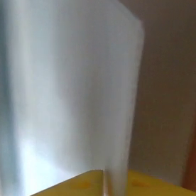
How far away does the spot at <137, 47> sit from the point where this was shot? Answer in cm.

8.5 cm

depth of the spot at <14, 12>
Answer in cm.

8.4 cm

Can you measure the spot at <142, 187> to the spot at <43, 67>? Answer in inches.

1.9 in

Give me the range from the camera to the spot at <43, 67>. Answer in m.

0.090 m

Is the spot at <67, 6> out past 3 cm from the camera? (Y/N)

Y

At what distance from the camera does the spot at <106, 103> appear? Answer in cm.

9.4 cm

